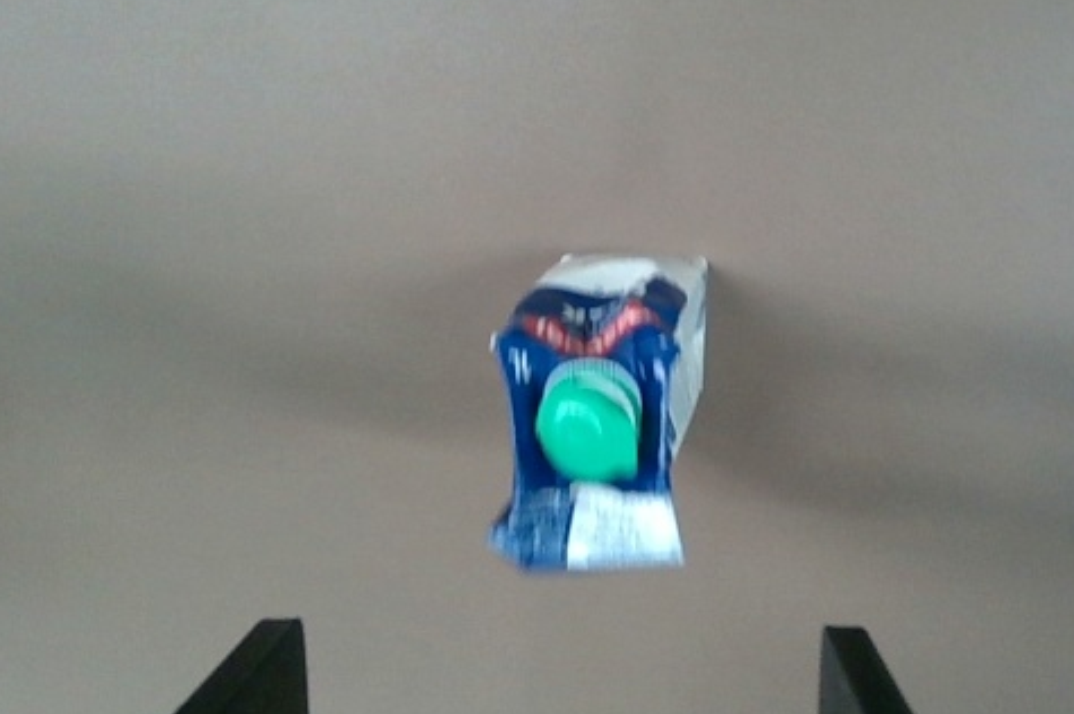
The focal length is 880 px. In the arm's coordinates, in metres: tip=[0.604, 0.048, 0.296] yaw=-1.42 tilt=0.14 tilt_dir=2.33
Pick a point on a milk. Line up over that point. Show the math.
Milk: at (598, 416)
Spot straight below the gripper: (628, 461)
Error right in the picture ~ -0.009 m
Error up in the picture ~ 0.015 m
Picture right, in the arm's axes = (cos(yaw), sin(yaw)) = (cos(-1.42), sin(-1.42)) = (0.150, -0.989)
Picture up, in the arm's axes = (-sin(yaw), cos(yaw)) = (0.989, 0.150)
Move = error right * picture right + error up * picture up = -0.009 * (0.150, -0.989) + 0.015 * (0.989, 0.150) = (0.013, 0.011) m
Target = tip + move = (0.604, 0.048) + (0.013, 0.011) = (0.617, 0.059) m
Distance to move = sqrt(0.013**2 + 0.011**2) = 0.017 m
Already lined up (within 0.02 m)? 0.017 < 0.02, so yes
